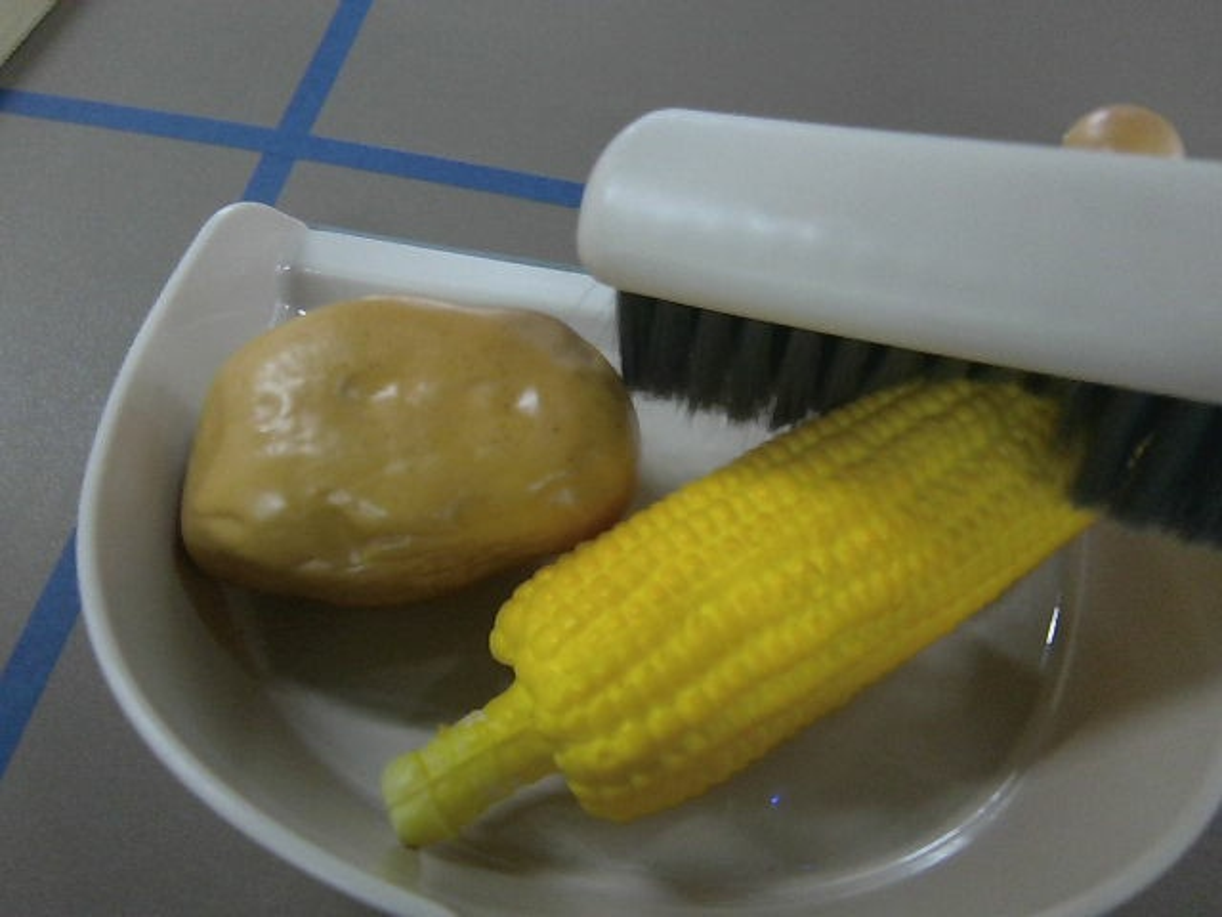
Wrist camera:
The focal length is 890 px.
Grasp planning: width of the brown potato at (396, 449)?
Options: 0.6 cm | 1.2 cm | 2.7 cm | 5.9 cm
5.9 cm
